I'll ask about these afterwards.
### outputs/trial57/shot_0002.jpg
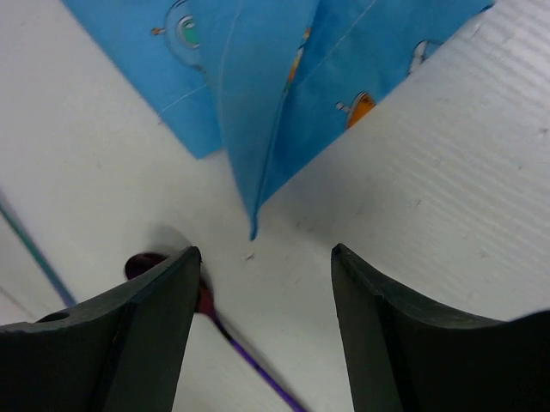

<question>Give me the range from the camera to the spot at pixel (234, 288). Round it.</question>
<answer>About 8 in</answer>
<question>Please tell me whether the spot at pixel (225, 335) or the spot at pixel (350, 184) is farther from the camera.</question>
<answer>The spot at pixel (225, 335)</answer>
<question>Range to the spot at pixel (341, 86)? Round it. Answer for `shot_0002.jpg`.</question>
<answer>About 5 in</answer>
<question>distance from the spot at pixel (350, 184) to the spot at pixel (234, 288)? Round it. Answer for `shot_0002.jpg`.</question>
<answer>About 4 in</answer>
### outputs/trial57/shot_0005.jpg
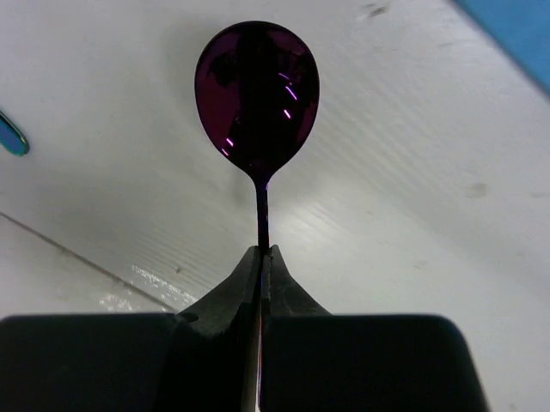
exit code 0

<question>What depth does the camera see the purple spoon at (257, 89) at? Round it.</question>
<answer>About 5 in</answer>
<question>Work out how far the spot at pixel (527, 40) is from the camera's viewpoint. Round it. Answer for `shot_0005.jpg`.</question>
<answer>About 5 in</answer>
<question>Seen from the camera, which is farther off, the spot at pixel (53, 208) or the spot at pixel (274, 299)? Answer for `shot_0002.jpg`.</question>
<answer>The spot at pixel (53, 208)</answer>
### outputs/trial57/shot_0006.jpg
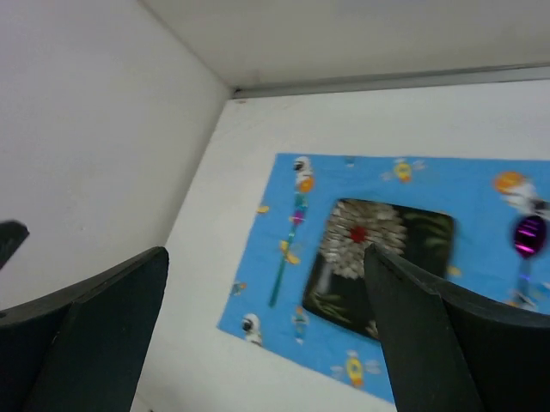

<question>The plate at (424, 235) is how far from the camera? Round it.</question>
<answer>About 19 in</answer>
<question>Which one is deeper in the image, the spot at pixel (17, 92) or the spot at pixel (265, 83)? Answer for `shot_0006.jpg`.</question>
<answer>The spot at pixel (265, 83)</answer>
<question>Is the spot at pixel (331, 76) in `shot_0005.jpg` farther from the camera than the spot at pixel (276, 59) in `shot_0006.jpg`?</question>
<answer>No</answer>
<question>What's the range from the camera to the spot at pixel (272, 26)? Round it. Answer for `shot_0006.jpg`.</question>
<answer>About 25 in</answer>
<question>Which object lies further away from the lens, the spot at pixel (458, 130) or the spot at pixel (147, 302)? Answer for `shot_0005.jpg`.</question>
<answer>The spot at pixel (147, 302)</answer>
